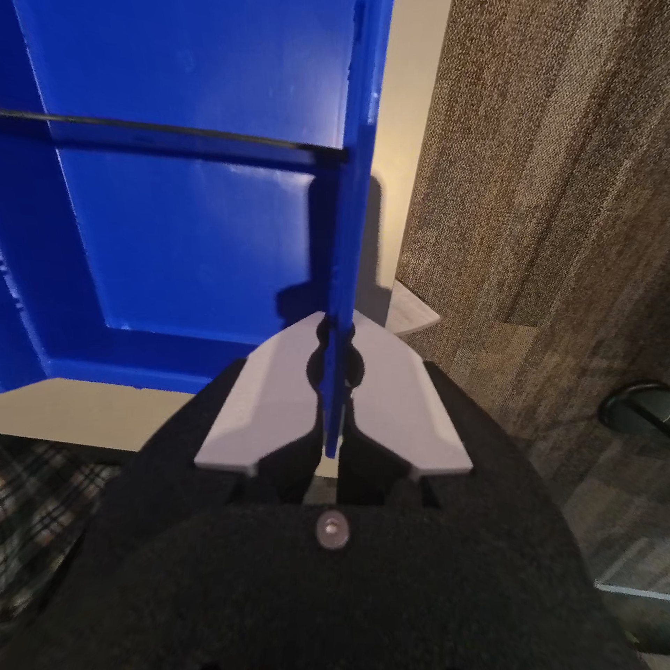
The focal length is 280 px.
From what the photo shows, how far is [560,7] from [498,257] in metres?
0.561

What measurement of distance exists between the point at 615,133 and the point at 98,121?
1128mm

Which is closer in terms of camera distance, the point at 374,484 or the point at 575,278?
the point at 374,484

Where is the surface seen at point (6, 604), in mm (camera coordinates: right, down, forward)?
(-372, 305, 318)

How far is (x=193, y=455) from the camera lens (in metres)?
0.064

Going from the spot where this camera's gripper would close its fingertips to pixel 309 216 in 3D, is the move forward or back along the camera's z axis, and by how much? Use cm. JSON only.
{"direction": "forward", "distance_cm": 3.7}

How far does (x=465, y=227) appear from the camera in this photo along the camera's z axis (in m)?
0.859

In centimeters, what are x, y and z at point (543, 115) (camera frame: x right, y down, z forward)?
(54.3, -57.1, 73.2)

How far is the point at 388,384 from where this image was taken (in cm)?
8.6

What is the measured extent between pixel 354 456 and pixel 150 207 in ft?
0.675

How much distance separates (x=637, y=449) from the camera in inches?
46.23

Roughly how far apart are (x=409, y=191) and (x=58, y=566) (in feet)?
1.890

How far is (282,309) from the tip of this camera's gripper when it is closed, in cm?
7.6

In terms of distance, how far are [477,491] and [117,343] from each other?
24.2 centimetres

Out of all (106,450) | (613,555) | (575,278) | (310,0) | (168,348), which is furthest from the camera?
(613,555)

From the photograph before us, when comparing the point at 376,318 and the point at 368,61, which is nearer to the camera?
the point at 368,61

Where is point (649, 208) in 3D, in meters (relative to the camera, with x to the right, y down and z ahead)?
(0.904, -0.364, 0.808)

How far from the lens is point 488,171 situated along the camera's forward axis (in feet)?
2.599

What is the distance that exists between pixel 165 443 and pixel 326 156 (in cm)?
15.1

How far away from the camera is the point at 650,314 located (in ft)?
3.073

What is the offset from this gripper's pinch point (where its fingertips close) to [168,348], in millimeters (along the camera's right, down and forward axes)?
(-123, 20, 64)

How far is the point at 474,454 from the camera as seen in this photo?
0.066 m

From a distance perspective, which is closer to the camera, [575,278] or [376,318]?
[376,318]

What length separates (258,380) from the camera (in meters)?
0.086

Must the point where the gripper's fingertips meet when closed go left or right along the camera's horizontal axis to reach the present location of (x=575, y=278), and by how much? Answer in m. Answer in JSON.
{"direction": "right", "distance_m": 0.772}

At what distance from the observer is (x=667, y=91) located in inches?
27.44

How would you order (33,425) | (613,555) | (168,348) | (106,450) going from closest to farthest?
(168,348), (33,425), (106,450), (613,555)
